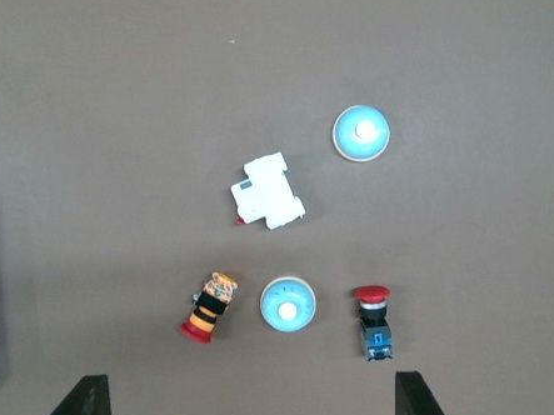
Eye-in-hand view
Is pixel (325, 5) more than 100 cm from where the picture was taken?
(a) No
(b) Yes
a

So how far away from us is pixel (352, 296) in this picture?
(a) 85.9 cm
(b) 37.7 cm
(c) 56.9 cm
c

What distance separates pixel (195, 311) from the camera?
(a) 54.7 cm
(b) 26.1 cm
(c) 239.8 cm
(d) 114.5 cm
a

distance pixel (325, 5) and pixel (195, 311)
(a) 86.4 cm
(b) 38.1 cm
(c) 57.4 cm
b

Tell me the distance from the viewpoint to pixel (403, 123).
(a) 84.9 cm
(b) 56.0 cm
b

Range to pixel (373, 51)?
(a) 100.2 cm
(b) 55.7 cm
b

